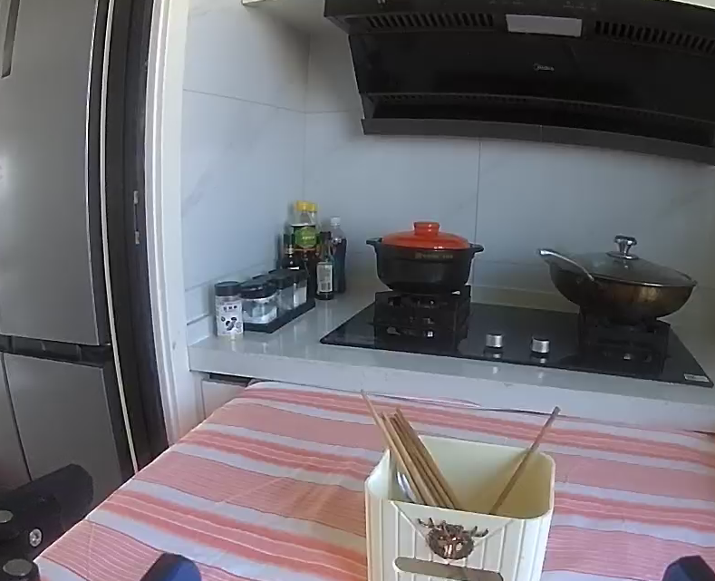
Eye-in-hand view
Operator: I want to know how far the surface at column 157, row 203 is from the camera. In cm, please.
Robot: approx. 96.2 cm
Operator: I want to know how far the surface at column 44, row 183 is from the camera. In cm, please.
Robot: approx. 106.7 cm
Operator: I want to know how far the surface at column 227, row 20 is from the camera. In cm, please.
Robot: approx. 107.8 cm
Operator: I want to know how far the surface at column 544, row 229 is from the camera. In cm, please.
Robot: approx. 136.7 cm
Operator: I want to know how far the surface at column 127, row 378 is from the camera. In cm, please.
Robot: approx. 105.5 cm
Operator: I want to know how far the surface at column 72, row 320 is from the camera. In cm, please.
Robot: approx. 110.3 cm
